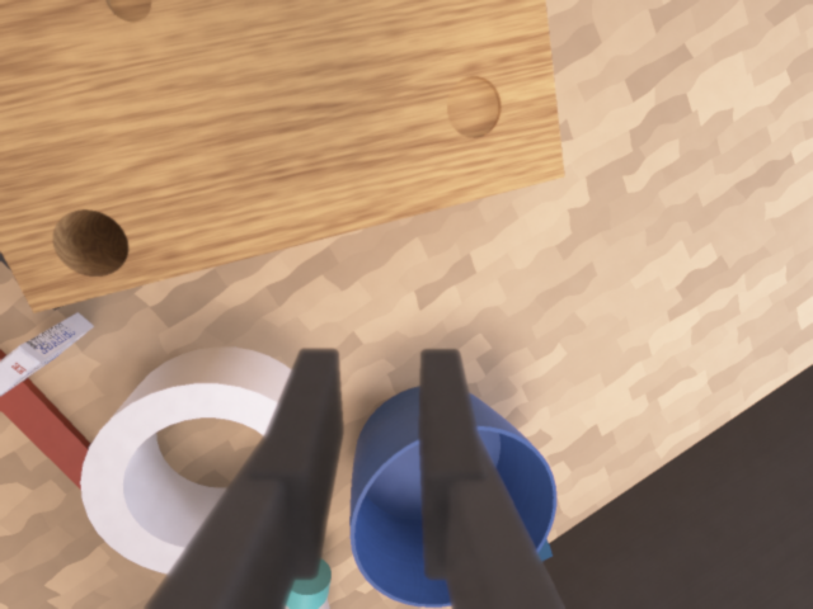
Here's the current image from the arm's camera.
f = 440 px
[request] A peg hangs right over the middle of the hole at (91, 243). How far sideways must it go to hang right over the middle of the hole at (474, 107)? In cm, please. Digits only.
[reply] 15.0
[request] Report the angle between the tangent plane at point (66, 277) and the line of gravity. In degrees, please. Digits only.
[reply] 89
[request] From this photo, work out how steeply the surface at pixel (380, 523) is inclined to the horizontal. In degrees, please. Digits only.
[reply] 81
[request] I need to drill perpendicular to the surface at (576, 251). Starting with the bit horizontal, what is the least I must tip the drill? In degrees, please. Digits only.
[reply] 90
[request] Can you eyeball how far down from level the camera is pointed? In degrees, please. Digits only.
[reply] 71
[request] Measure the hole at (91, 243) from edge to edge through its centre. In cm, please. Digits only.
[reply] 2.4
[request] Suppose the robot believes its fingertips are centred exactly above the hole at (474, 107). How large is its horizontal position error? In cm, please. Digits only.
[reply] 8.7
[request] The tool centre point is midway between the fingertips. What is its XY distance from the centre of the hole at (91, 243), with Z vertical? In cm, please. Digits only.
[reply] 9.2
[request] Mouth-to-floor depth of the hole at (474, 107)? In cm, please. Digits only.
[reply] 0.3
